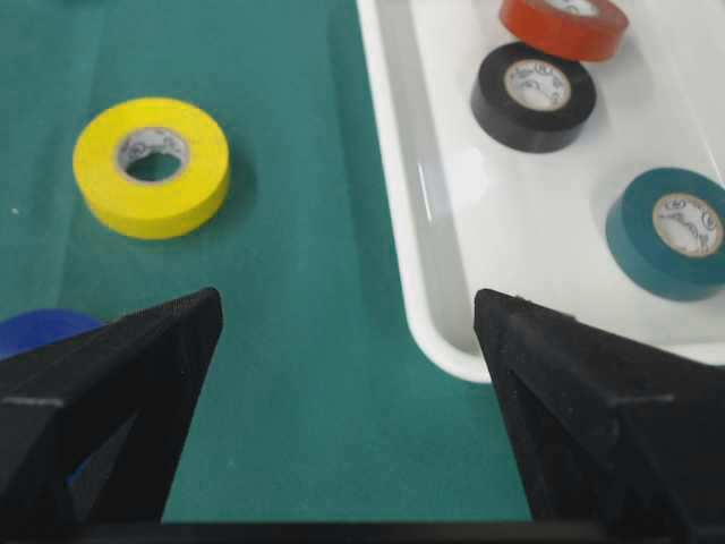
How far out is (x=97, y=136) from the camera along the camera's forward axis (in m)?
0.361

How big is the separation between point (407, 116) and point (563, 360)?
32.3cm

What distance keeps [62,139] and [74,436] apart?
1.060 feet

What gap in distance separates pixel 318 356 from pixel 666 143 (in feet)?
0.793

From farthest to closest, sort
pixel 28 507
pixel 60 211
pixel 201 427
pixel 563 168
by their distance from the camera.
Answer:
1. pixel 563 168
2. pixel 60 211
3. pixel 201 427
4. pixel 28 507

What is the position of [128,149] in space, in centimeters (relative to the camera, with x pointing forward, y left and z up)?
(36.7, 11.4, 6.7)

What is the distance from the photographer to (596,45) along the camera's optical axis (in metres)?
0.400

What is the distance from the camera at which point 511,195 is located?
0.394 metres

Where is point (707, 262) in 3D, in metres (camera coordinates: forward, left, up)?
(0.362, -0.172, 0.010)

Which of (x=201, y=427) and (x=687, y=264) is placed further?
(x=687, y=264)

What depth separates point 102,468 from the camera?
0.399 feet

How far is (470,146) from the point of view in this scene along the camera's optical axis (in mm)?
406

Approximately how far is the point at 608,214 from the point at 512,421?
11.27 inches

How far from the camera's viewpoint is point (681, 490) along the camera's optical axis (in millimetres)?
78

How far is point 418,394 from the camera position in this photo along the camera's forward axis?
335 millimetres

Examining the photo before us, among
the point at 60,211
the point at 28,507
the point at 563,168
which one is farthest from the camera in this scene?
the point at 563,168

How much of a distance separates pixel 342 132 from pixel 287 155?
0.035 meters

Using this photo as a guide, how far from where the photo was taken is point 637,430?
0.269 ft

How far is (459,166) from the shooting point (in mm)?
399

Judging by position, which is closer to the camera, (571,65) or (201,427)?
(201,427)

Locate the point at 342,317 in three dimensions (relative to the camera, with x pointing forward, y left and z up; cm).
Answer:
(34.9, 0.7, -1.6)

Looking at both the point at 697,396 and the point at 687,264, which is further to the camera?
the point at 687,264

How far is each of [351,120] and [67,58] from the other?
0.160m
